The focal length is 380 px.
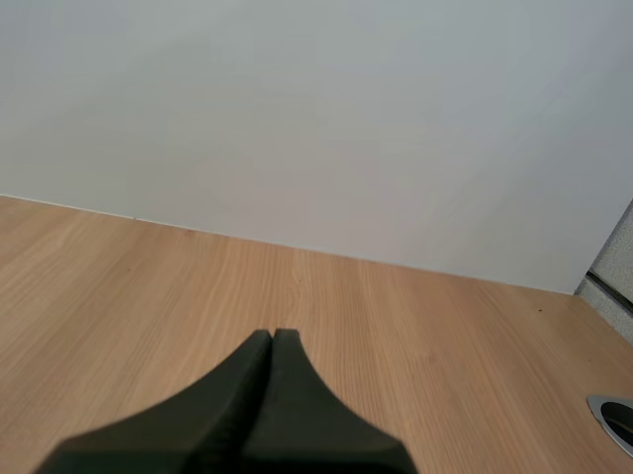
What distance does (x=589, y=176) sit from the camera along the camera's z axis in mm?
459

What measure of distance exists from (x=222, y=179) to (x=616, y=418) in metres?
0.46

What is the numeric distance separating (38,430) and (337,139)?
360 mm

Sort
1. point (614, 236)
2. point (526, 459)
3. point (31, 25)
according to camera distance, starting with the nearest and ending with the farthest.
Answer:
point (526, 459) < point (31, 25) < point (614, 236)

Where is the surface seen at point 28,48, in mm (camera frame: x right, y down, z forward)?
(-290, -192, 379)

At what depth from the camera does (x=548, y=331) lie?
447 mm

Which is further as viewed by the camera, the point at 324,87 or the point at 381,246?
the point at 381,246

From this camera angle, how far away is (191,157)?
1.438ft

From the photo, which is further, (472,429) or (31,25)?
(31,25)

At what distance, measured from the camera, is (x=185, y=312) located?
34.6cm

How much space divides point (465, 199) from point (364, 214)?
0.410 feet

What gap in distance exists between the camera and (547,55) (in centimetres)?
39.4

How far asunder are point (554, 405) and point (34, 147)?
59.8 cm

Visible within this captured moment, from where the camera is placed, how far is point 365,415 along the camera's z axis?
29.1 cm

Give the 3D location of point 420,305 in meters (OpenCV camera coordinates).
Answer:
(0.116, 0.074, 0.436)

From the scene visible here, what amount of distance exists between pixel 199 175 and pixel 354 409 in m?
0.31

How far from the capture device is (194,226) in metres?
0.48

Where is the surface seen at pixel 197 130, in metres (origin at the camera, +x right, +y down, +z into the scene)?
(-0.135, -0.122, 0.423)

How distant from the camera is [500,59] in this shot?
1.296 ft

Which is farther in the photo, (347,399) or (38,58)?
(38,58)

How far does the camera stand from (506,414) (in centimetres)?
32.3

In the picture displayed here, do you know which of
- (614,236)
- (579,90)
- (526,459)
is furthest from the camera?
(614,236)

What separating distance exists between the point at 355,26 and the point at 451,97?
126 millimetres
